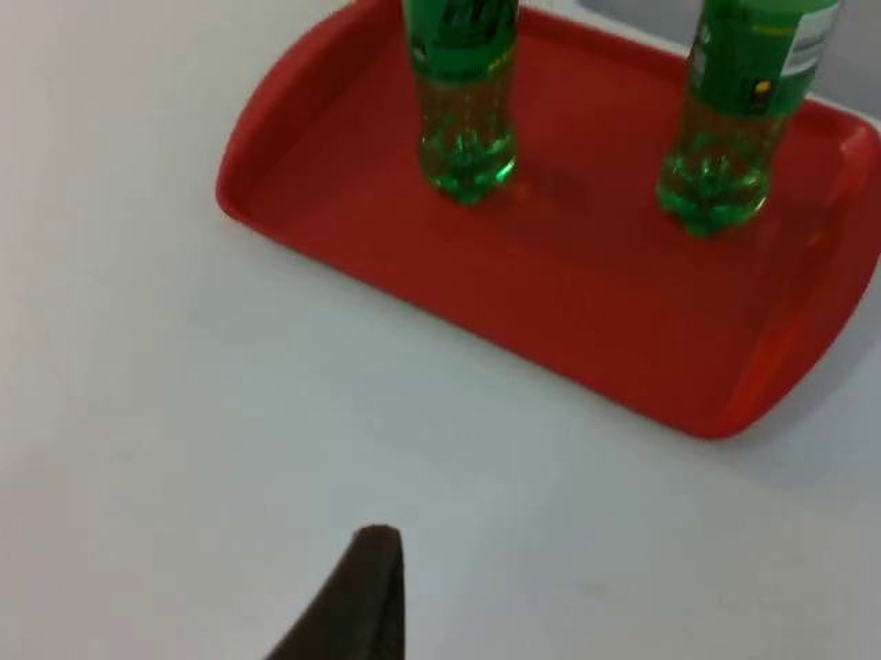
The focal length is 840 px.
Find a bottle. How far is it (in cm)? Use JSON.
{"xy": [757, 51], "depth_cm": 39.0}
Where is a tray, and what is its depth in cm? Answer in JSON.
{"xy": [567, 268], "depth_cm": 49.6}
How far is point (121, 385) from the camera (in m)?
0.474
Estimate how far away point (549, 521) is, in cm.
41.6
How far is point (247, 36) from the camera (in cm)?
63.8
